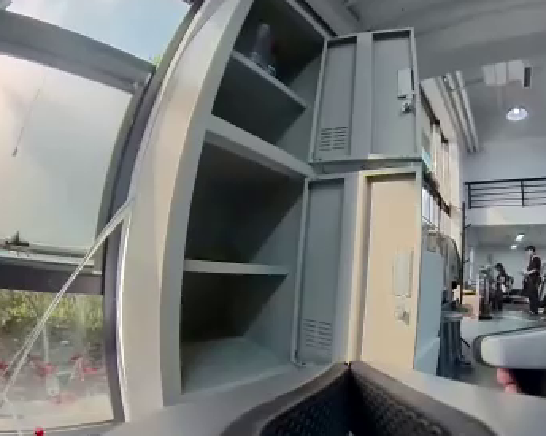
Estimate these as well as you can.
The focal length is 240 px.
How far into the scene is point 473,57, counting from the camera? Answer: 1.107 m.
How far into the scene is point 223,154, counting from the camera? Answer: 0.473 m.
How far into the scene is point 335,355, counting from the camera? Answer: 0.408 m.
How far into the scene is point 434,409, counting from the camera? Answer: 0.047 m.
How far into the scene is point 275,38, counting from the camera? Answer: 0.655 m.
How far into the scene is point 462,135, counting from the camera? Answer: 4.579 m.
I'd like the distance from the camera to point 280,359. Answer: 0.484 m.
